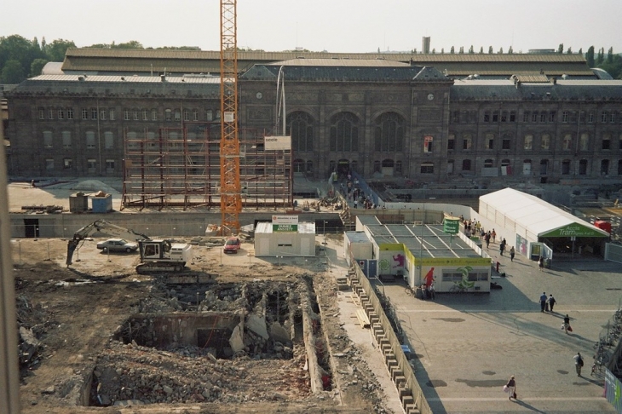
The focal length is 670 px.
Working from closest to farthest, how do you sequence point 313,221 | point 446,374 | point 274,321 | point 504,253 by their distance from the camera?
point 446,374, point 274,321, point 504,253, point 313,221

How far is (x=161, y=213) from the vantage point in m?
66.4

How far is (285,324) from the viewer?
41.4 metres

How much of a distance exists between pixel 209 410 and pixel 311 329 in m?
10.9

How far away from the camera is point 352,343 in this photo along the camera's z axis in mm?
34594

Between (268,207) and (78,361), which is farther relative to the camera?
(268,207)

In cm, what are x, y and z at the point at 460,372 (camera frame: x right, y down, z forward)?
(702, 778, 3159)

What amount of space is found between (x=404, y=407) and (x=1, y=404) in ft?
81.3

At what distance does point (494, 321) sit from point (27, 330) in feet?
84.0

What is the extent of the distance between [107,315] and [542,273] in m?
30.2

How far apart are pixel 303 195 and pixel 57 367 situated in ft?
165

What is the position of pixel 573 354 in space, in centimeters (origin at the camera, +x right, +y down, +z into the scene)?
(1319, 744, 3391)

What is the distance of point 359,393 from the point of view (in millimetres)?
29031

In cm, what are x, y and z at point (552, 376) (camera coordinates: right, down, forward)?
(1125, 787, 3134)

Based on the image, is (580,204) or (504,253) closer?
(504,253)

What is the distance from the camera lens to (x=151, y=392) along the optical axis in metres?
31.1

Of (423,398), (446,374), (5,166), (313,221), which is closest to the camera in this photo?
(5,166)

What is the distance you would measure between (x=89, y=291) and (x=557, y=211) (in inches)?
1499

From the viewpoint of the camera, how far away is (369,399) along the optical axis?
93.5ft

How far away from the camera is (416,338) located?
118 feet

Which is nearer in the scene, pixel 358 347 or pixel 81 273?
pixel 358 347

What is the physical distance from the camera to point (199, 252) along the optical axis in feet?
182

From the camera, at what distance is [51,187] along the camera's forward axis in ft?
259
